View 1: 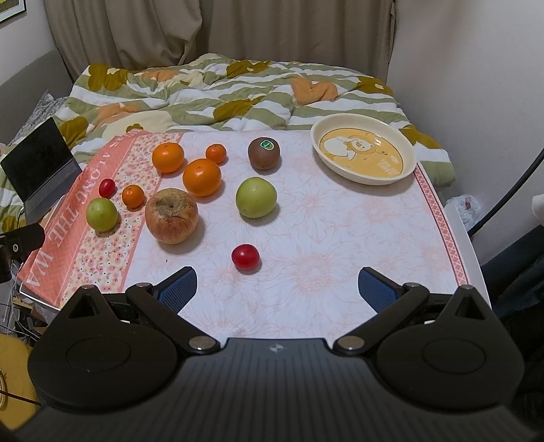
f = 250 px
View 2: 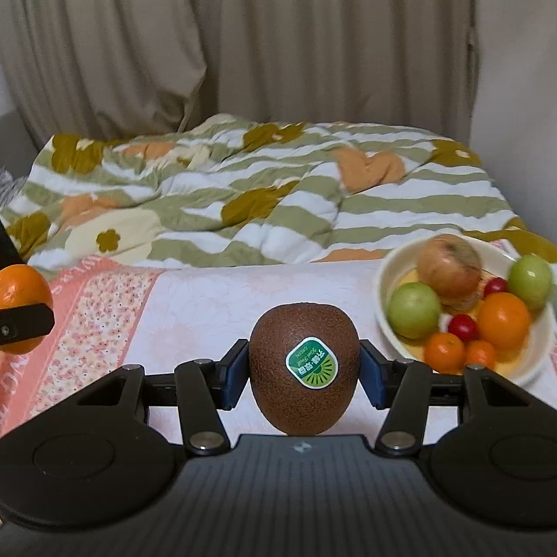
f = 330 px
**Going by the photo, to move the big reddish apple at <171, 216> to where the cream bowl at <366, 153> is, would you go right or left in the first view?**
right

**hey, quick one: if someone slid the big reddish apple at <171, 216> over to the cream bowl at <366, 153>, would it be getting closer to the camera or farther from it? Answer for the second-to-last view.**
farther

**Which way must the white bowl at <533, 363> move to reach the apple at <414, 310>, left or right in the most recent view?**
left

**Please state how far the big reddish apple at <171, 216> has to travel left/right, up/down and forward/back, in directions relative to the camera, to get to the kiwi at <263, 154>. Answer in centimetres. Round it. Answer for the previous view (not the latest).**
right by 10; up by 10; forward by 11

